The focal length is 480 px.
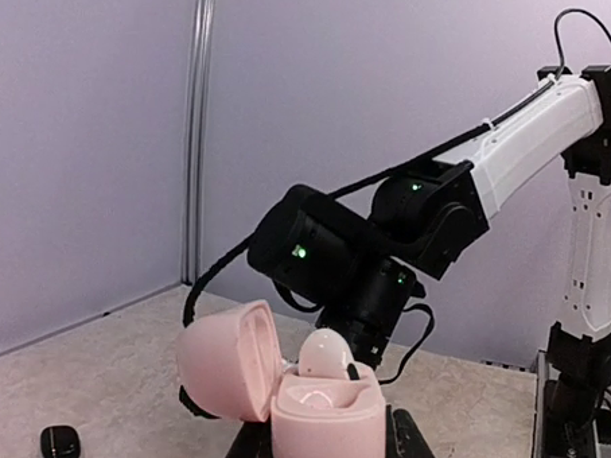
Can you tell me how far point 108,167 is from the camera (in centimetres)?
79.0

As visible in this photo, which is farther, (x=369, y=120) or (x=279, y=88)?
(x=279, y=88)

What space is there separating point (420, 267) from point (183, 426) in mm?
364

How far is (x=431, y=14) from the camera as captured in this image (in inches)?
28.64

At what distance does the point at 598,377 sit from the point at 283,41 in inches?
30.31

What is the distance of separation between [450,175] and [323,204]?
0.318 ft

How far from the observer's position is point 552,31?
0.644 m

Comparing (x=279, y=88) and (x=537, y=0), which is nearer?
(x=537, y=0)

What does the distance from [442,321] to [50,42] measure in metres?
0.807

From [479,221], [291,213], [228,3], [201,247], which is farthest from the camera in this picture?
[201,247]

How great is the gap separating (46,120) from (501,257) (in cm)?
77.2

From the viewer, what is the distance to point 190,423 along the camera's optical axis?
0.534 m

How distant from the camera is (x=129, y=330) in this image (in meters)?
0.749

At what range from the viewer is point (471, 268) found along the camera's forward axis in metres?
0.785

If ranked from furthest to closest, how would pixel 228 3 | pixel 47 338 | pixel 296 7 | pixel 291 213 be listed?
pixel 228 3 > pixel 296 7 > pixel 47 338 > pixel 291 213

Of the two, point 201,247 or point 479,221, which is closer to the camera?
point 479,221

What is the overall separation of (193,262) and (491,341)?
2.122 ft

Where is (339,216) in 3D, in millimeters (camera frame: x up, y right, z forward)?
(9, 24, 328)

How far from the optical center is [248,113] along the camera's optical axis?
3.028 ft

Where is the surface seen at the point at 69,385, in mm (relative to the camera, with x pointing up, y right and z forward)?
(-215, -318, 567)

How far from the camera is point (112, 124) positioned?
779 millimetres

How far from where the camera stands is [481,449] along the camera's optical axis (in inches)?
19.95

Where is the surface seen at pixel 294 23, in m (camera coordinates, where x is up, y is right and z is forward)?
(0.386, -0.023, 0.842)
